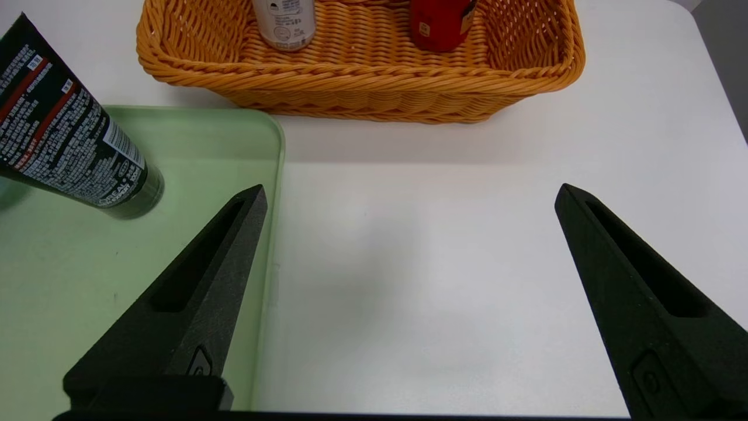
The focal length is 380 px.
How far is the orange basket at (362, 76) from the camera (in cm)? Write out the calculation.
Actual size ≈ 29.0 cm
Opposite edges: (139, 61), (585, 61)
Apparent size = 585 − 139 = 446 px
Depth = focal length × actual size ÷ apparent size = 380 × 29.0 ÷ 446 = 24.7 cm
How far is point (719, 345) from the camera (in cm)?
6.6
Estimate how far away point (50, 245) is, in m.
0.275
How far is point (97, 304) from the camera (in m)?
0.261
